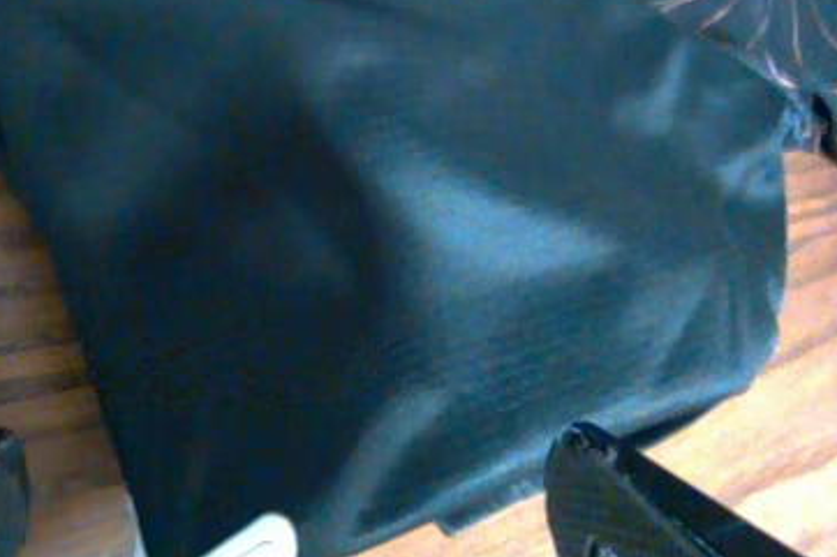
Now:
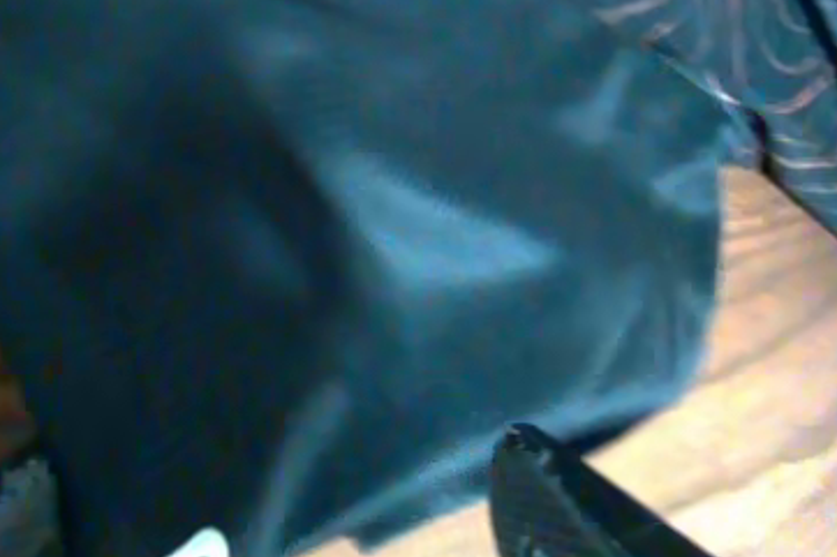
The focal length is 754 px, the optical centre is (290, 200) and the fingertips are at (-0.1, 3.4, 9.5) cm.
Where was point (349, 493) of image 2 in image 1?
[436, 479]
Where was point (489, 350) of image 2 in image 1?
[552, 343]
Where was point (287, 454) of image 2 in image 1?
[356, 445]
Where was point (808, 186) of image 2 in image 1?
out of view
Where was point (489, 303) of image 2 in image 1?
[551, 298]
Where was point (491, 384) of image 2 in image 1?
[557, 377]
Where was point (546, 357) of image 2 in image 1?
[610, 348]
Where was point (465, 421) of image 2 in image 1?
[537, 413]
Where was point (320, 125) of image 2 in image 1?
[379, 128]
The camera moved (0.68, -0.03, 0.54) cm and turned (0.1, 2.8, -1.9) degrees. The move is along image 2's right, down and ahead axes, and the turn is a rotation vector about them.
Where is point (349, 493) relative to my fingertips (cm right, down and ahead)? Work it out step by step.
In image 1: (436, 479)
Lens distortion: small
Corrected for the turn = (436, 479) rotated by (-0.1, -2.8, 1.9) degrees = (389, 482)
Disparity in x = 389 − 349 = 40 px
Pixels from centre = 389 − 290 = 99 px
Depth = (focal length × move right − pixels from centre × move ahead) / disparity = (754 × 0.68 − 99 × 0.54) / 40 = (512.72 − 53.46) / 40 = 459.26 / 40 = 11.5 cm
Right of the camera = (x − centre x) × depth / focal length = (349 − 290) × 11.5 / 754 = 0.9 cm
Down from the camera = (y − centre y) × depth / focal length = (493 − 200) × 11.5 / 754 = 4.5 cm
Offset = (right, down, depth) − fingertips = (0.9, 4.5, 11.5) − (-0.1, 3.4, 9.5) = (1.0, 1.1, 2.0) cm
Between the fingers? no
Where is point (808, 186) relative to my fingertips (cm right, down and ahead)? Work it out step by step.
In image 1: out of view, so can't triangulate
Depth ≈ 24.0 cm
Right of the camera ≈ 16.7 cm
Down from the camera ≈ -0.5 cm
Offset = (right, down, depth) − fingertips = (16.7, -0.5, 24.0) − (-0.1, 3.4, 9.5) = (16.8, -3.9, 14.5) cm
Between the fingers? no
